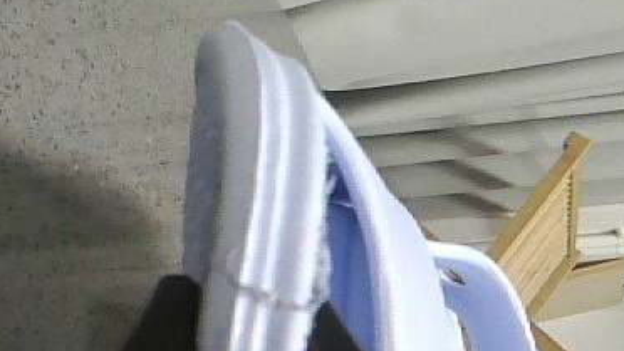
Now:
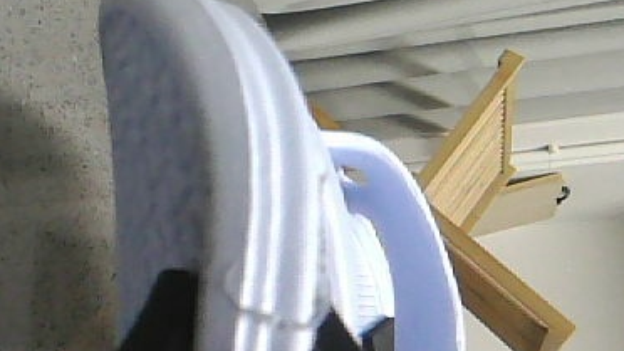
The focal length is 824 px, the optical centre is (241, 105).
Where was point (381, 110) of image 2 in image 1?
[442, 188]
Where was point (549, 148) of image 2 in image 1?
[617, 232]
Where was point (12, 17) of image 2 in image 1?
[95, 102]
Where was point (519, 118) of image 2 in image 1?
[585, 201]
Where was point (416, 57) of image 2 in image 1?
[479, 137]
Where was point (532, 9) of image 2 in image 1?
[598, 91]
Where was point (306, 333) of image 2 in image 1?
on the gripper
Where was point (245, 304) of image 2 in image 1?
moved
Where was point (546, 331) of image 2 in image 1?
out of view
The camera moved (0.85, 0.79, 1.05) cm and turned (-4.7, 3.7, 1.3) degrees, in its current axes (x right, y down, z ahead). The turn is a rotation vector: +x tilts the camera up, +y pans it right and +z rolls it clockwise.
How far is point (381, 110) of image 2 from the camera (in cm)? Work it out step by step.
Match in image 1: (442, 188)
Lens distortion: small
Corrected for the turn = (442, 188) rotated by (4.7, -3.7, -1.3) degrees = (387, 116)
Shift in x = 387 − 381 = 6 px, too small to triangulate
Depth ≈ 122.9 cm
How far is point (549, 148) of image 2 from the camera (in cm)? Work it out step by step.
Match in image 1: (617, 232)
Lens distortion: small
Corrected for the turn = (617, 232) rotated by (4.7, -3.7, -1.3) degrees = (553, 153)
Shift in y = 153 − 148 = 5 px, too small to triangulate
Depth ≈ 134.2 cm
